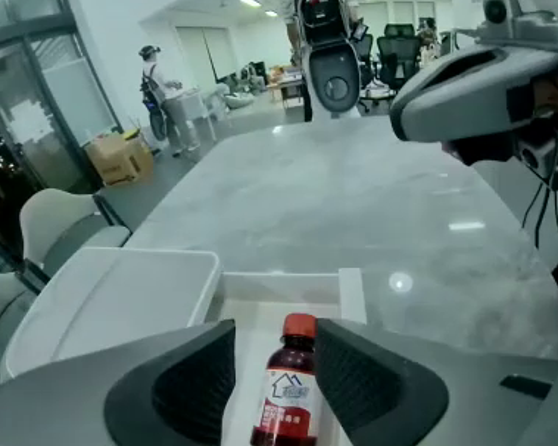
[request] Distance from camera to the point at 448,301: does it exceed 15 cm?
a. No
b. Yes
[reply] b. Yes
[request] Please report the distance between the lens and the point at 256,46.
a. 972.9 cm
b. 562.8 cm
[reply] b. 562.8 cm
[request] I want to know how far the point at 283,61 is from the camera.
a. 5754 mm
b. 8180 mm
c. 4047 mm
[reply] a. 5754 mm
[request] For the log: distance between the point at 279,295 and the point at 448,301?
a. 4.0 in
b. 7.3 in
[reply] b. 7.3 in
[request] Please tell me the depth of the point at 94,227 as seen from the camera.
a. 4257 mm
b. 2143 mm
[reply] b. 2143 mm
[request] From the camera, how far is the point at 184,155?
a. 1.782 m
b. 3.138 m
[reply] b. 3.138 m
